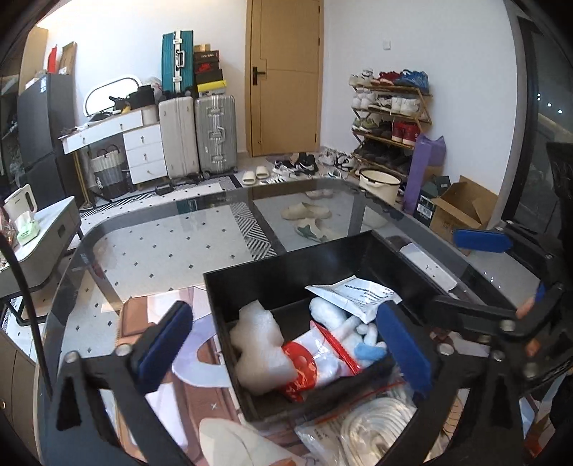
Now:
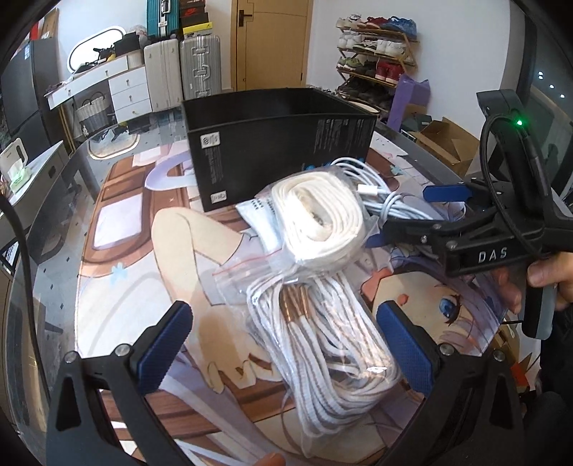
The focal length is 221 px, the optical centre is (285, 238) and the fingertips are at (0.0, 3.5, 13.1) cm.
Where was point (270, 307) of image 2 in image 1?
out of view
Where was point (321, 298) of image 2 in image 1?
out of view
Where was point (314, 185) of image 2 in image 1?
[382, 424]
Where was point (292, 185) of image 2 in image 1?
[362, 427]
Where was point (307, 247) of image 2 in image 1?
out of view
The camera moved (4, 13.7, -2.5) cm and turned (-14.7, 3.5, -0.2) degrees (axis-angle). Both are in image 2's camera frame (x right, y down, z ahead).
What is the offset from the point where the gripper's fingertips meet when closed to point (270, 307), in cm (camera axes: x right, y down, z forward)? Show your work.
In image 1: out of view, so can't triangulate
Depth by eye ≈ 11.0 cm
Right of the camera = (x − centre x) × depth ÷ focal length = (270 − 285) × 11.0 ÷ 221 = -0.7 cm
Down from the camera = (y − centre y) × depth ÷ focal length = (307 − 238) × 11.0 ÷ 221 = 3.4 cm
Offset = (right, down, depth) − fingertips = (-0.7, 3.4, 11.0) − (0.0, 3.5, 13.1) = (-0.7, -0.1, -2.1) cm
Between the fingers? yes
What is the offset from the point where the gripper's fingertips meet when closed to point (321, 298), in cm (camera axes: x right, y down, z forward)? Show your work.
In image 1: out of view, so can't triangulate
Depth by eye ≈ 11.5 cm
Right of the camera = (x − centre x) × depth ÷ focal length = (321 − 285) × 11.5 ÷ 221 = 1.9 cm
Down from the camera = (y − centre y) × depth ÷ focal length = (298 − 238) × 11.5 ÷ 221 = 3.1 cm
Offset = (right, down, depth) − fingertips = (1.9, 3.1, 11.5) − (0.0, 3.5, 13.1) = (1.9, -0.4, -1.6) cm
Between the fingers? yes
